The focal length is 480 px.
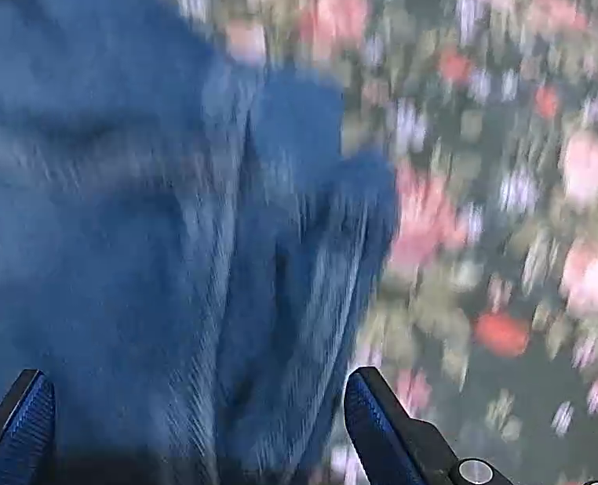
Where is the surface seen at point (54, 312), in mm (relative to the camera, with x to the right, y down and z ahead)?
(-68, 20, 122)

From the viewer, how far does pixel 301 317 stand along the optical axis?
0.477 ft

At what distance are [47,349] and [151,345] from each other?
0.099 feet

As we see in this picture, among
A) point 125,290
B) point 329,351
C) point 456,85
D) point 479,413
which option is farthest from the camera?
point 456,85

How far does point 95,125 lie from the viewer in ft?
0.50

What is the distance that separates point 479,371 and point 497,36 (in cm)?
22.1

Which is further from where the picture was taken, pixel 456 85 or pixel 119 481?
pixel 456 85

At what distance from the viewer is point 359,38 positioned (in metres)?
0.31

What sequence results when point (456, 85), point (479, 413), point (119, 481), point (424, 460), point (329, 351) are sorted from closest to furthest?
1. point (424, 460)
2. point (119, 481)
3. point (329, 351)
4. point (479, 413)
5. point (456, 85)

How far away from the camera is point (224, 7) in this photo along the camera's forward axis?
0.33 meters

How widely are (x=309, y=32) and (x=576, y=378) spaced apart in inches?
10.52

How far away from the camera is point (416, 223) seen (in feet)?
0.81

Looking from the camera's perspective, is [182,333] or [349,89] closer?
[182,333]

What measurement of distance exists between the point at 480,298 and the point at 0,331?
0.669 feet

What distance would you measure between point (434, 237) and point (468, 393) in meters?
0.08

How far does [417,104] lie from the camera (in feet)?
0.92

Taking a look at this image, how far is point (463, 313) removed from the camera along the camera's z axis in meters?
0.22

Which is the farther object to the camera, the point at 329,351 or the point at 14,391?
the point at 329,351

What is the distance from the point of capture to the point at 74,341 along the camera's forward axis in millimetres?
119

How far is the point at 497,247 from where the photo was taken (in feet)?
0.78

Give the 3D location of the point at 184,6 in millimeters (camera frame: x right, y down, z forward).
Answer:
(-79, -178, 324)

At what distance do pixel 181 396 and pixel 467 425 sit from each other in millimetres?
126

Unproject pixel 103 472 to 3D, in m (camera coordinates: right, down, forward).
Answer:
(-0.047, 0.059, 0.105)
